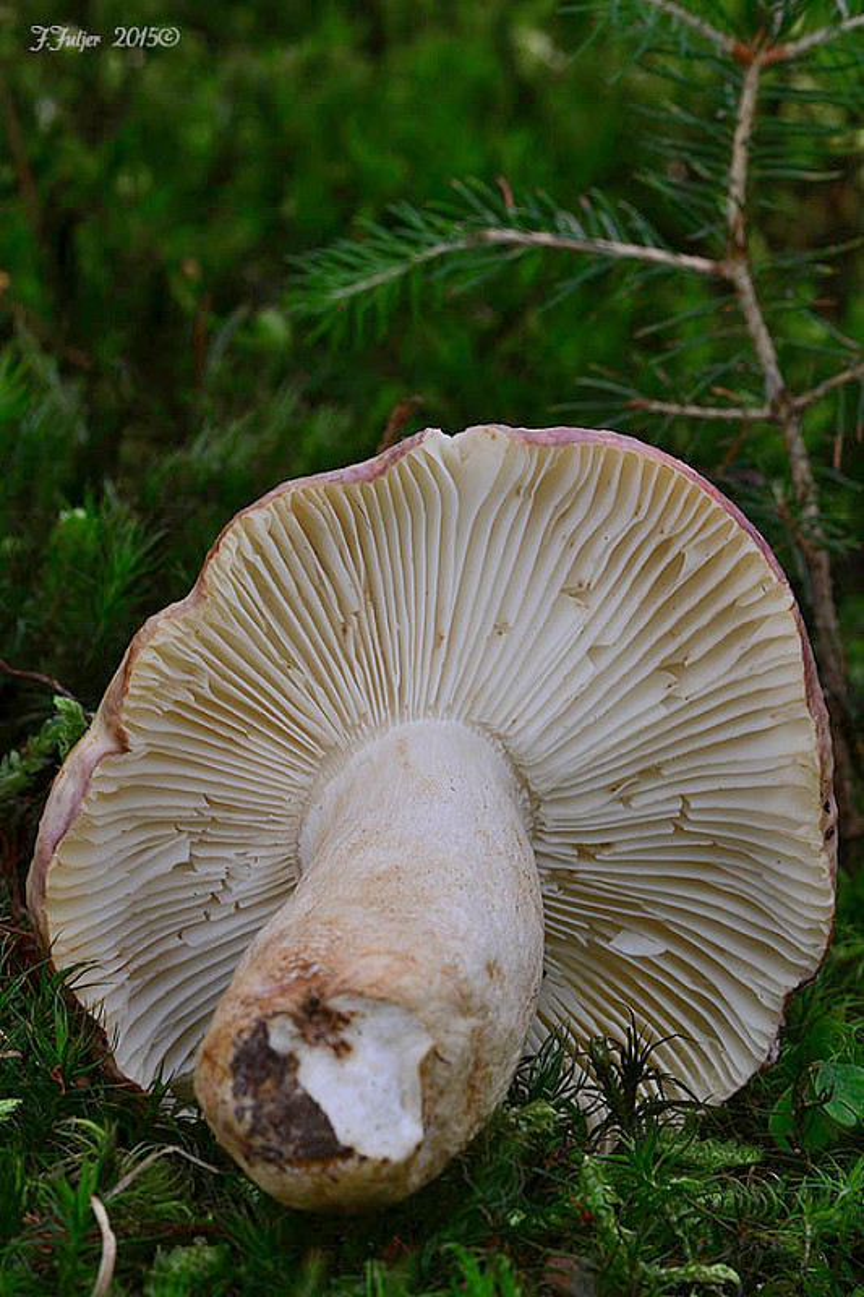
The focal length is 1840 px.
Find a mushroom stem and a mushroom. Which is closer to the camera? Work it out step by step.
Mushroom stem: pixel (381, 978), depth ≈ 20.1 cm
Mushroom: pixel (444, 803), depth ≈ 22.9 cm
Depths: 20.1 < 22.9
Closer: mushroom stem
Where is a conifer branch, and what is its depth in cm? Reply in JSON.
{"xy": [791, 443], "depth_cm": 29.5}
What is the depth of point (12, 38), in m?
0.391
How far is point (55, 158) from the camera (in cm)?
37.6
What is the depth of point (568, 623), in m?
0.237
